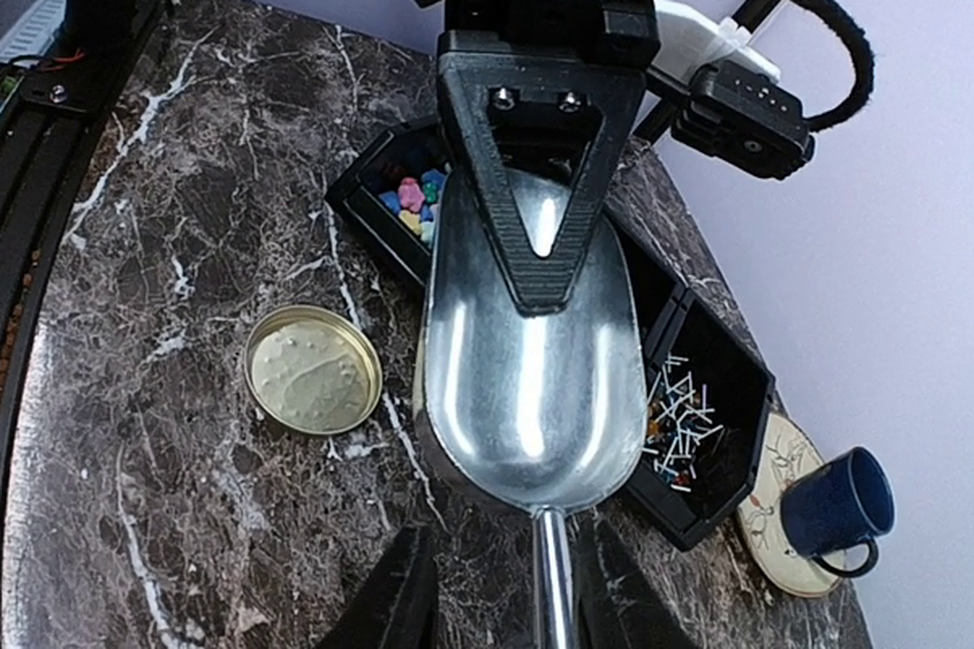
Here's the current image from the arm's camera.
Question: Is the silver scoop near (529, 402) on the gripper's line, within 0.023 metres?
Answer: Yes.

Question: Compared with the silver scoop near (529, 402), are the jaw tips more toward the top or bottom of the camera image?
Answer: The jaw tips are closer to the bottom edge than the silver scoop near (529, 402).

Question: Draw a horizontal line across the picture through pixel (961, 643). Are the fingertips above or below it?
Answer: The fingertips appear above pixel (961, 643) in the picture.

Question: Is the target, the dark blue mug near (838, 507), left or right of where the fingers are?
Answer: Looks like right.

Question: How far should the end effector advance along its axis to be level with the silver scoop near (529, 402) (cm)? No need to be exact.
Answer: Roughly 5 centimetres ahead of the tips.

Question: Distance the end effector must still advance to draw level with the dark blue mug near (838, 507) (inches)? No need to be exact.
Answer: The dark blue mug near (838, 507) is 8 inches ahead.

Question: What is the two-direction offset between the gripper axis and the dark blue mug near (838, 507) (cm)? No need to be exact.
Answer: In the end effector's frame, pointing the fingers straight at the dark blue mug near (838, 507) calls for a shift of 29 centimetres right and 27 centimetres down.

